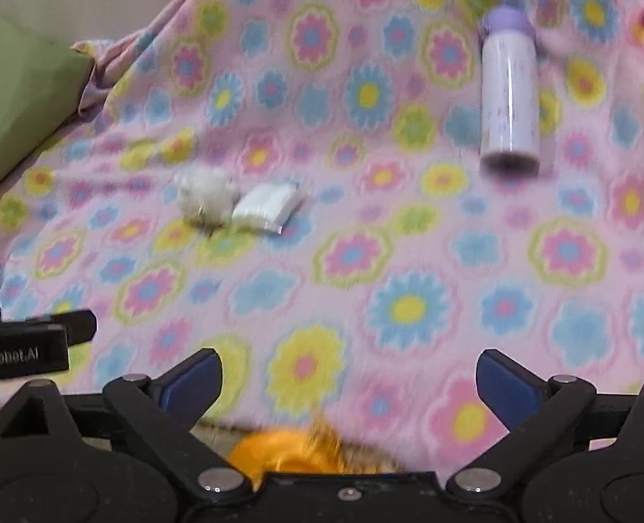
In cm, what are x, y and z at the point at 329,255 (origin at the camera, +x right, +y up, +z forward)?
(0.6, 0.5, 38.6)

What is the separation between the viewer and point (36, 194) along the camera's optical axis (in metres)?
0.516

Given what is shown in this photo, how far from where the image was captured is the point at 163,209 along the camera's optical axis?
50.4 centimetres

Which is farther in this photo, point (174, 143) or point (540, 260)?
point (174, 143)

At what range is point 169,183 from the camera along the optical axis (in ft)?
1.766

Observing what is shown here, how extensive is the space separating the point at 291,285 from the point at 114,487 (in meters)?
0.308

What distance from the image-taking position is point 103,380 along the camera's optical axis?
32.1 centimetres

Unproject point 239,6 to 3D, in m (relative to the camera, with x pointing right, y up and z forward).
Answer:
(-0.110, 0.323, 0.487)

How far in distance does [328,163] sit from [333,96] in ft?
0.268

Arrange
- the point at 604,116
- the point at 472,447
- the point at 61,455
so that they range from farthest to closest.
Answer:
1. the point at 604,116
2. the point at 472,447
3. the point at 61,455

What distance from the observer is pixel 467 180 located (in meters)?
0.435

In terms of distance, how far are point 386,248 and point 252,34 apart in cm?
33.8

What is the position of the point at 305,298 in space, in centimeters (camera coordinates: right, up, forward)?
(-1.3, -2.8, 34.1)

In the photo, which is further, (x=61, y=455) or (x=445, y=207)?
(x=445, y=207)

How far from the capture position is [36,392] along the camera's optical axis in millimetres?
76

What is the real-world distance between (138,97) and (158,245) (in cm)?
28.0

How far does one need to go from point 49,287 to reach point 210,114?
296mm

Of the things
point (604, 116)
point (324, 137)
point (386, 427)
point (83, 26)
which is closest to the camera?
point (386, 427)

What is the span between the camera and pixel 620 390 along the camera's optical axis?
22.0 cm

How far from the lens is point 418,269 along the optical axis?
34.5 centimetres

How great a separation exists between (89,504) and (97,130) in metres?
0.697

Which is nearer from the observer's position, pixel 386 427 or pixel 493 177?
pixel 386 427

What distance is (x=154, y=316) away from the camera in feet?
1.179
